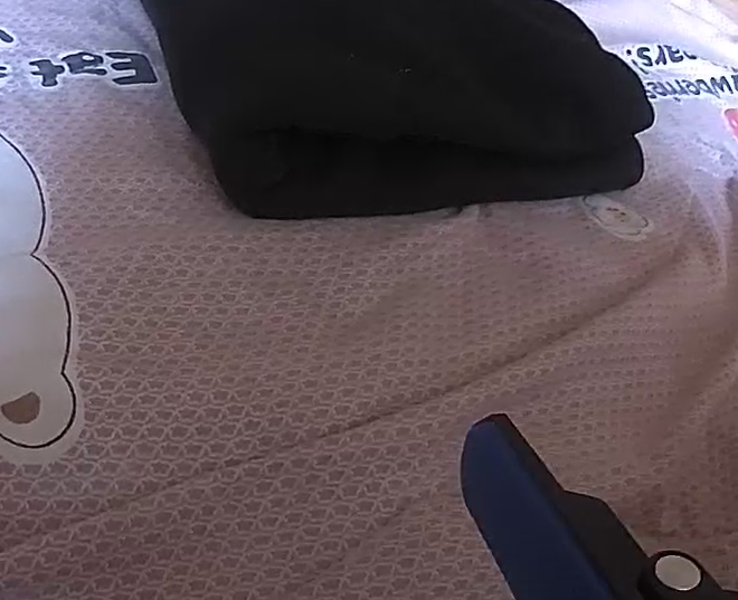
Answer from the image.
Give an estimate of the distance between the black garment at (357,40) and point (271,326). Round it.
Close to 10 cm.
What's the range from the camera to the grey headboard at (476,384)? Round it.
I don't see a grey headboard.
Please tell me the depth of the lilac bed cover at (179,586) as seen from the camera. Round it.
That's 14 cm.
